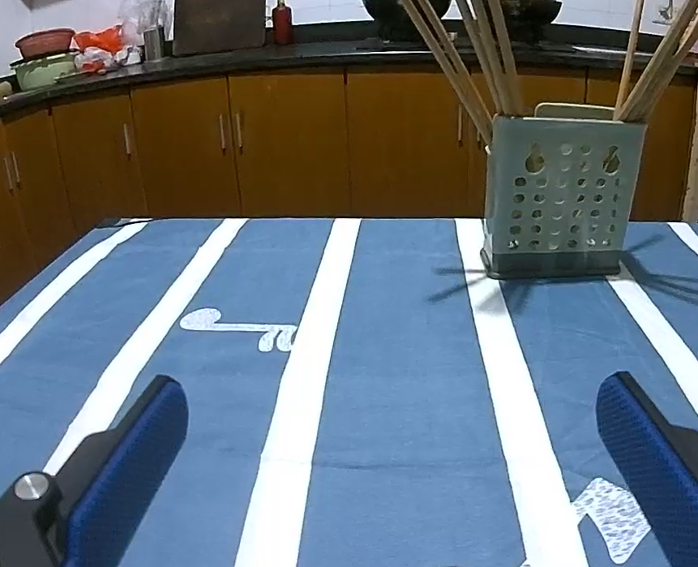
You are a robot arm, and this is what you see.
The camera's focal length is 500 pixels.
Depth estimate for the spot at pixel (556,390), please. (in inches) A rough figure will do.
12 inches
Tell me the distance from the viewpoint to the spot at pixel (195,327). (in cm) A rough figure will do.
38 centimeters
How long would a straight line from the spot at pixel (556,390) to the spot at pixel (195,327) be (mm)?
272 millimeters
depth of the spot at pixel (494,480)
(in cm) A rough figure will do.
24 centimeters
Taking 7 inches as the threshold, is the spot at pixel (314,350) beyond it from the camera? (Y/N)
Y
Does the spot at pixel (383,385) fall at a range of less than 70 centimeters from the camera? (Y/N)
Y
